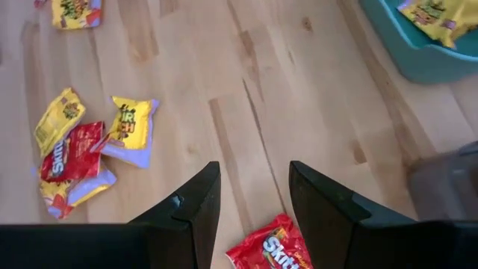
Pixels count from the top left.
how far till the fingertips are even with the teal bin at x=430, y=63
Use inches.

3.3 inches

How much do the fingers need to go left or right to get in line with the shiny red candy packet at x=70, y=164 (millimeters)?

left by 197 millimeters

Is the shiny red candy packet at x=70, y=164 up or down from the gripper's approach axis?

down

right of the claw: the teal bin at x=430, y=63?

yep

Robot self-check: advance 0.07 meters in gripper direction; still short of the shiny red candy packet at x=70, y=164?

yep

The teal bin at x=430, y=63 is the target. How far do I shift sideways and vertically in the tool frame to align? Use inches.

right by 5.1 inches / up by 1.6 inches

